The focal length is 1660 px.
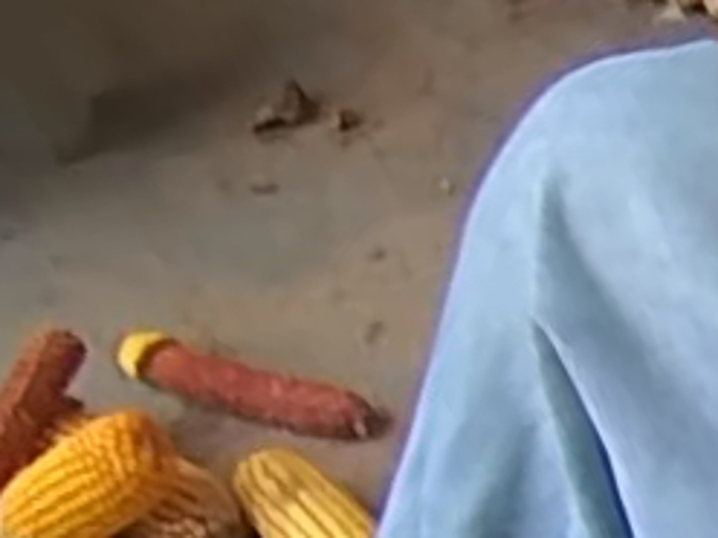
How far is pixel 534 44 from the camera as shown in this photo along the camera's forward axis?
1272mm

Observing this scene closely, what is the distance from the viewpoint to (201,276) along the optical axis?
1.091m

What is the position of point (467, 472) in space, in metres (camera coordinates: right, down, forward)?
(0.029, 0.054, 0.443)

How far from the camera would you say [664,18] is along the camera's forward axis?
1.274 metres

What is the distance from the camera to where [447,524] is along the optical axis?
1.491 ft

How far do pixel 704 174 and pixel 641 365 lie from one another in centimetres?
4.5

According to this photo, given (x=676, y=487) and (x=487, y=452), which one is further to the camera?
(x=487, y=452)

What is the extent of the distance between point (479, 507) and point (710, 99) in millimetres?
132

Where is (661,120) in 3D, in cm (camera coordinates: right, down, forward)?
(6.9, -3.5, 38.1)

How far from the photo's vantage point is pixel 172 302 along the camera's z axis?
3.542 ft

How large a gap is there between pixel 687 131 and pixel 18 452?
2.029ft

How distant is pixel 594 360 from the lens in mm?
369

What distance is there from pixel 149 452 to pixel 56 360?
0.335 feet

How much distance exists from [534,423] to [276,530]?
19.11 inches

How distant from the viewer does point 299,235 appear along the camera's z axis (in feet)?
3.678

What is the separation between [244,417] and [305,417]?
0.039 metres

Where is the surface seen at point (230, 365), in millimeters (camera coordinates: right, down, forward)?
(-73, 57, 994)

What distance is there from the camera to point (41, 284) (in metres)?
1.112

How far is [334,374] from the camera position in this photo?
3.328 feet
